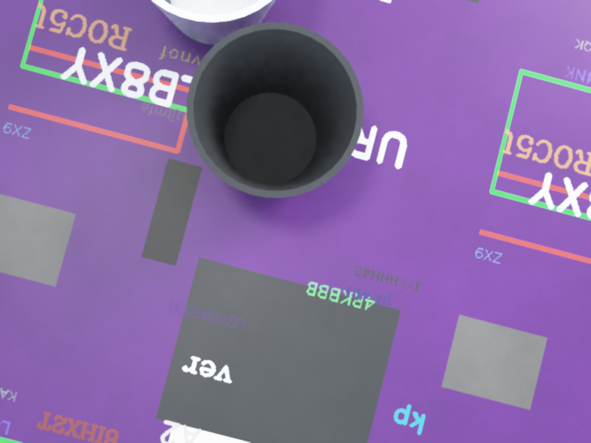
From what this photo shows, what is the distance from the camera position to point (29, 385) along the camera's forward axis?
49.4cm

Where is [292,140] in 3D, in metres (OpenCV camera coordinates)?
(-0.002, -0.042, 0.505)

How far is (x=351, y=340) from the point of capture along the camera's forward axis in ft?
1.653

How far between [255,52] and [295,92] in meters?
0.053

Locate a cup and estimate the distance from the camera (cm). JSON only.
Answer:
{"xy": [275, 110], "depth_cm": 50.5}

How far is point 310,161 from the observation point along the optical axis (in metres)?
0.503

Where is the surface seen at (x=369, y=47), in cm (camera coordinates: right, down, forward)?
(3.8, -9.1, 51.4)

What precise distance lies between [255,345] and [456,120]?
6.17 inches

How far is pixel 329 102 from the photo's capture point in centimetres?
46.7

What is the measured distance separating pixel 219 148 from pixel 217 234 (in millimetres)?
49

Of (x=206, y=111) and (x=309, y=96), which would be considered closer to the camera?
(x=206, y=111)

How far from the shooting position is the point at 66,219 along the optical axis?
50.0 cm

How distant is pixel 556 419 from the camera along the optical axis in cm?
50.7

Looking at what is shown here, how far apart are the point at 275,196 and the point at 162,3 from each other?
96 millimetres

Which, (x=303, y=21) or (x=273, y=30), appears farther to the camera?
(x=303, y=21)

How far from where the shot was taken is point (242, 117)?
0.504 meters

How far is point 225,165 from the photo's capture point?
461mm

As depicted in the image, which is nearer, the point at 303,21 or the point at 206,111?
the point at 206,111
